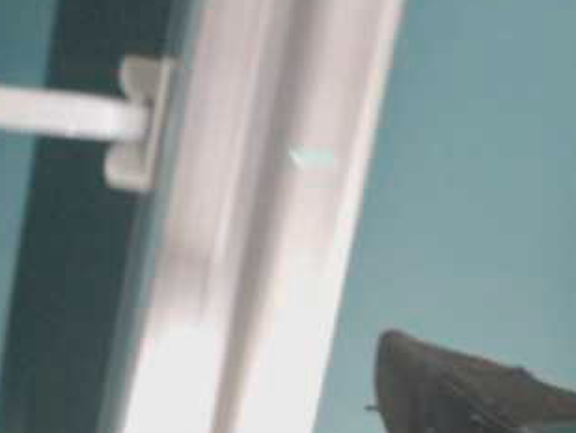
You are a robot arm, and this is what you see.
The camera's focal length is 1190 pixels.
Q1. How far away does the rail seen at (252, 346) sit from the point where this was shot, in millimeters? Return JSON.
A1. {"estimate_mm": 170}

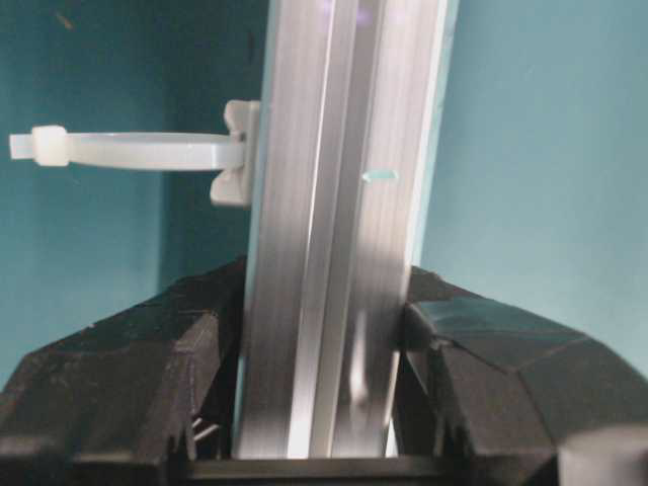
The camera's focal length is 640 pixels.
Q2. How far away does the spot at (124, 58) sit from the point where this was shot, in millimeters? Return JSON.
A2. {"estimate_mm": 175}

